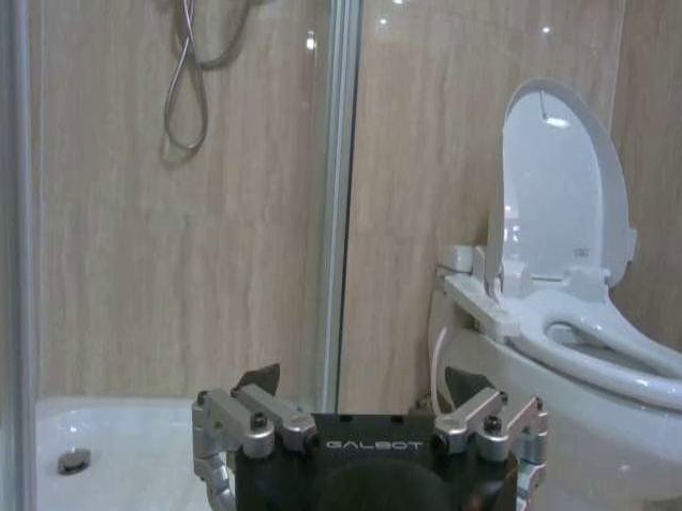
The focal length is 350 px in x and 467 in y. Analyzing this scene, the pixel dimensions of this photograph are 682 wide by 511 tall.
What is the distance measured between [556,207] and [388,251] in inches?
19.74

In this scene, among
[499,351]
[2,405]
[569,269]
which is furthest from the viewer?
[569,269]

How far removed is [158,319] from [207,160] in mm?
390

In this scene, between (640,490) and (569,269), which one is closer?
(640,490)

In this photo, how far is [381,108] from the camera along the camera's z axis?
116.8cm

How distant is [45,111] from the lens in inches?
38.96

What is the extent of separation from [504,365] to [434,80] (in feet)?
2.485

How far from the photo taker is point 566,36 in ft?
4.224

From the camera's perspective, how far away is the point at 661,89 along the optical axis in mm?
1172

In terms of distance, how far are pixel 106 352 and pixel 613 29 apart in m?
1.950

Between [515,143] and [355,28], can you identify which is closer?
[355,28]

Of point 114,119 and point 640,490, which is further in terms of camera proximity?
point 114,119

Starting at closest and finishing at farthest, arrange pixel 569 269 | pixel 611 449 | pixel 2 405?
pixel 2 405 < pixel 611 449 < pixel 569 269

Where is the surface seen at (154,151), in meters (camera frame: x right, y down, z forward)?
(-0.546, -0.230, 1.043)

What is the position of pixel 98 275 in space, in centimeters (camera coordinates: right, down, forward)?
(-70.2, 4.5, 102.5)

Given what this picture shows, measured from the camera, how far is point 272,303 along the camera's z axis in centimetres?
112.1

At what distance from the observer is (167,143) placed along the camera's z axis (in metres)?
1.049

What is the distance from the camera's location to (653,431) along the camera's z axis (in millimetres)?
610

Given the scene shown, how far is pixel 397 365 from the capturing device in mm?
1202

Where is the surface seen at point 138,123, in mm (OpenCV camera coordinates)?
(-587, -288, 1033)

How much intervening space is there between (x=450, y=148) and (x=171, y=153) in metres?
0.904

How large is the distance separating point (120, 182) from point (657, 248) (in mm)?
1688

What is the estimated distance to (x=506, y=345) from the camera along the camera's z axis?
32.16 inches
